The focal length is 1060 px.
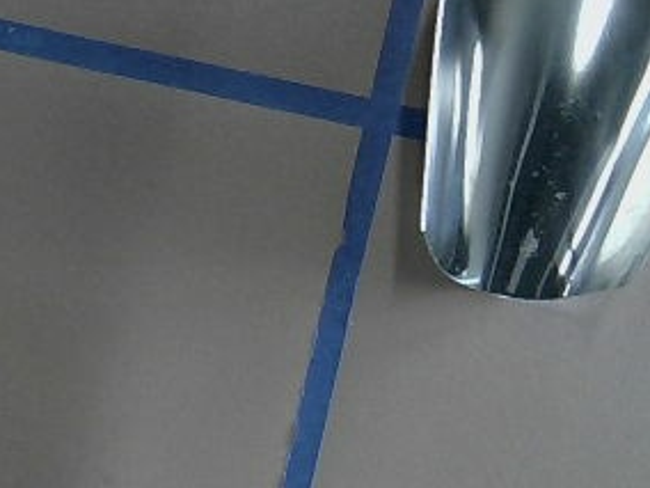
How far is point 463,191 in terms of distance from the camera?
348mm

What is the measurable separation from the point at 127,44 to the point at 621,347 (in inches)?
7.61

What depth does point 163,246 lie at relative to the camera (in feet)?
1.157

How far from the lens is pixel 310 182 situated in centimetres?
35.9

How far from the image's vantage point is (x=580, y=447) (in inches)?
14.40

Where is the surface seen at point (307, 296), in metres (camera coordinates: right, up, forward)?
(-0.006, -0.018, 0.357)

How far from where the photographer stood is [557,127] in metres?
0.344

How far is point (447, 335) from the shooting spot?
1.188 feet

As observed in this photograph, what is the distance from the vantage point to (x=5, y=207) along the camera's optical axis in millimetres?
347

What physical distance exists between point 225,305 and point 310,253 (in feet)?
0.109

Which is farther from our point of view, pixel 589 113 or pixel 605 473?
pixel 605 473

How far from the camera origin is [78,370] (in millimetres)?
347

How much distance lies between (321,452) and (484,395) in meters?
0.058

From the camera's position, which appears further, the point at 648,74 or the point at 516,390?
the point at 516,390

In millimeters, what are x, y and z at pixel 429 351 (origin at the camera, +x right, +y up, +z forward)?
(35, -36, 361)

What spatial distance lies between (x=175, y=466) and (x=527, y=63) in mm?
171

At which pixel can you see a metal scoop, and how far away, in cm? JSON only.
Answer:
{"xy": [603, 46], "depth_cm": 34.1}
